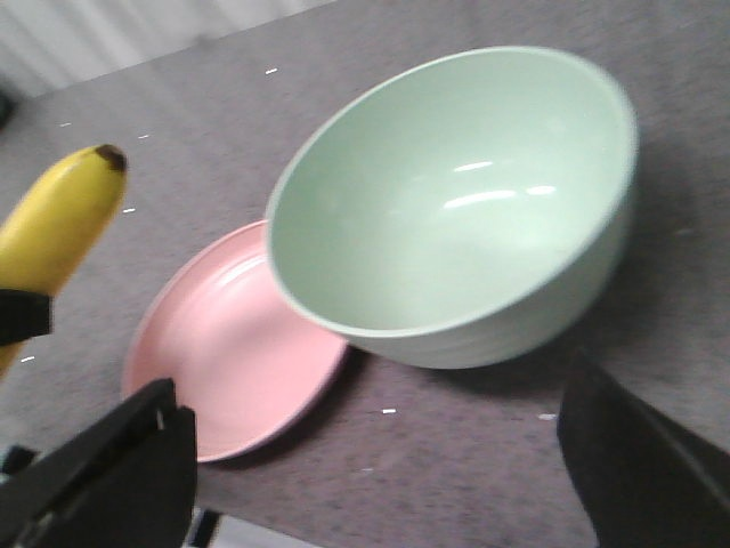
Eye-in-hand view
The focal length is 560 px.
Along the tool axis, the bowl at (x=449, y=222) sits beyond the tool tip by 262 millimeters.
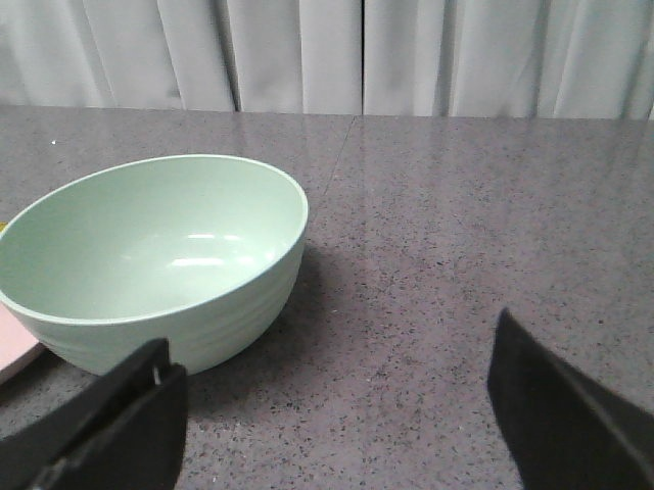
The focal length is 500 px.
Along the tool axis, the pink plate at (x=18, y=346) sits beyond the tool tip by 208 millimeters.
